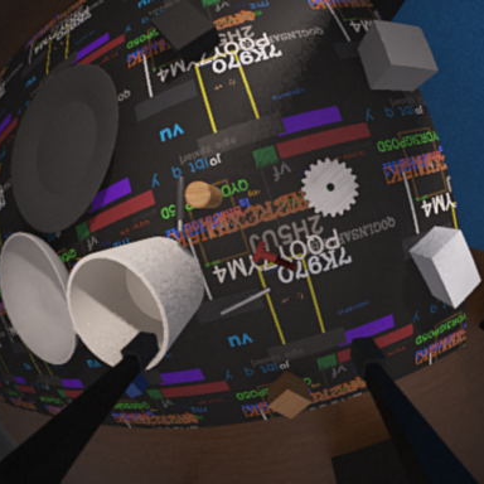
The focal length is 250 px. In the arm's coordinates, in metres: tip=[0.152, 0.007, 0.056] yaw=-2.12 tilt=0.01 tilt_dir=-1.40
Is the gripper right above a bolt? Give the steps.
Bolt: at (271, 257)
Going straight down, the gripper lands at: (263, 271)
Offset right in the image ≈ 0.007 m
Offset up in the image ≈ 0.015 m
Image right, in the arm's axes = (cos(yaw), sin(yaw)) = (cos(-2.12), sin(-2.12)) = (-0.522, -0.853)
Image up, in the arm's axes = (-sin(yaw), cos(yaw)) = (0.853, -0.522)
Move = offset right · image right + offset up · image up = 0.007 · (-0.522, -0.853) + 0.015 · (0.853, -0.522) = (0.009, -0.014) m
Goal = tip + move = (0.152, 0.007) + (0.009, -0.014) = (0.161, -0.007) m
Distance to move = √(0.009² + (-0.014)²) = 0.017 m
Lined up (within 0.02 m)? 0.017 < 0.02, so yes
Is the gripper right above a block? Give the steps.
Block: at (289, 395)
Going straight down, the gripper lands at: (263, 271)
Offset right in the image ≈ 0.025 m
Offset up in the image ≈ -0.119 m
Image right, in the arm's axes = (cos(yaw), sin(yaw)) = (cos(-2.12), sin(-2.12)) = (-0.522, -0.853)
Image up, in the arm's axes = (-sin(yaw), cos(yaw)) = (0.853, -0.522)
Move = offset right · image right + offset up · image up = 0.025 · (-0.522, -0.853) + (-0.119) · (0.853, -0.522) = (-0.115, 0.041) m
Goal = tip + move = (0.152, 0.007) + (-0.115, 0.041) = (0.037, 0.048) m
Distance to move = √((-0.115)² + 0.041²) = 0.122 m
Lined up (within 0.02 m)? 0.122 ≥ 0.02, so no
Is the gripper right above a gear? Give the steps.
Gear: at (320, 192)
Going straight down, the gripper lands at: (263, 271)
Offset right in the image ≈ 0.050 m
Offset up in the image ≈ 0.072 m
Image right, in the arm's axes = (cos(yaw), sin(yaw)) = (cos(-2.12), sin(-2.12)) = (-0.522, -0.853)
Image up, in the arm's axes = (-sin(yaw), cos(yaw)) = (0.853, -0.522)
Move = offset right · image right + offset up · image up = 0.050 · (-0.522, -0.853) + 0.072 · (0.853, -0.522) = (0.035, -0.080) m
Goal = tip + move = (0.152, 0.007) + (0.035, -0.080) = (0.187, -0.073) m
Distance to move = √(0.035² + (-0.080)²) = 0.087 m
Lined up (within 0.02 m)? 0.087 ≥ 0.02, so no
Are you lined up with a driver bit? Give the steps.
Driver bit: at (245, 300)
Going straight down, the gripper lands at: (263, 271)
Offset right in the image ≈ -0.017 m
Offset up in the image ≈ -0.027 m
Image right, in the arm's axes = (cos(yaw), sin(yaw)) = (cos(-2.12), sin(-2.12)) = (-0.522, -0.853)
Image up, in the arm's axes = (-sin(yaw), cos(yaw)) = (0.853, -0.522)
Move = offset right · image right + offset up · image up = -0.017 · (-0.522, -0.853) + (-0.027) · (0.853, -0.522) = (-0.014, 0.029) m
Goal = tip + move = (0.152, 0.007) + (-0.014, 0.029) = (0.138, 0.036) m
Distance to move = √((-0.014)² + 0.029²) = 0.032 m
Lined up (within 0.02 m)? 0.032 ≥ 0.02, so no
